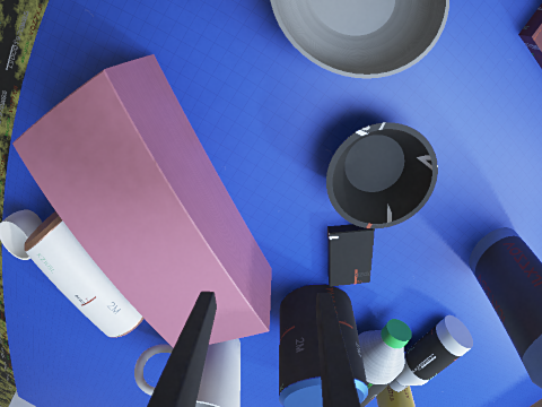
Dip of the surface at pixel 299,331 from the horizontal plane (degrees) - 90 deg
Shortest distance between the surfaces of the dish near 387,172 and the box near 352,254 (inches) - 0.8 inches
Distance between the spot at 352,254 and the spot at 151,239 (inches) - 6.6 inches
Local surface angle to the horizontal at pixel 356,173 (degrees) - 0 deg
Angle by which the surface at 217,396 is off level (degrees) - 88 deg
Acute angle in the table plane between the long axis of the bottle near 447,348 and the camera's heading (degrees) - 24 deg
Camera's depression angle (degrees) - 60 deg
